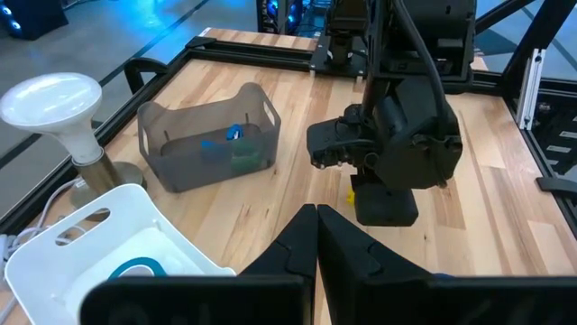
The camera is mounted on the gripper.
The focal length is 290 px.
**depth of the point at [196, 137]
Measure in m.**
0.512 metres

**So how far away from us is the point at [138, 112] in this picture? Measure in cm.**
43.4 centimetres

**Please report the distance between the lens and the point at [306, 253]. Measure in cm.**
6.8 centimetres

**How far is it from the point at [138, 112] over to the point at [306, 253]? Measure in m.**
0.444 metres

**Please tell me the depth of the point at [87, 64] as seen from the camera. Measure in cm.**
245.1 centimetres

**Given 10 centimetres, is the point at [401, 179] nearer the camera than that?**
No

